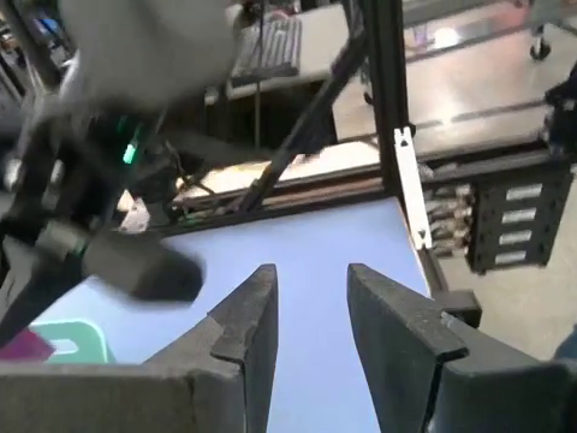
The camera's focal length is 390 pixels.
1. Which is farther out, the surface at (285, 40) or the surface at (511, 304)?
surface at (511, 304)
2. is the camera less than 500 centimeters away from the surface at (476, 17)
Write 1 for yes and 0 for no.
1
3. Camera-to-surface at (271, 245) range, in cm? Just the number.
55.4
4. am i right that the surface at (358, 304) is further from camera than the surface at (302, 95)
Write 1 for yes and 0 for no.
0
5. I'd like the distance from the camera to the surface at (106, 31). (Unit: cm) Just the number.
14.0
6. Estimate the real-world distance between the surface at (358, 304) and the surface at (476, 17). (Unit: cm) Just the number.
293.0
